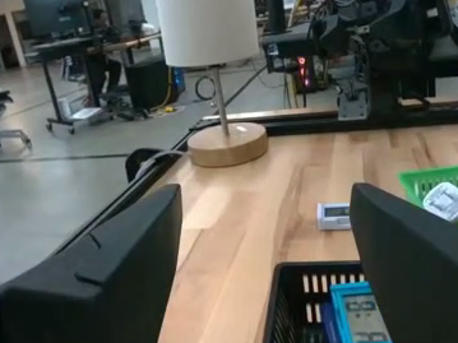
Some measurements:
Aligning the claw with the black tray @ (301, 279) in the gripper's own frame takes 42 mm right and 157 mm down.
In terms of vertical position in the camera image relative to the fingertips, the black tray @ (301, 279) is further down.
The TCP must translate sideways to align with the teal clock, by 69 mm right.
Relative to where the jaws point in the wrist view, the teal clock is 144 mm down.
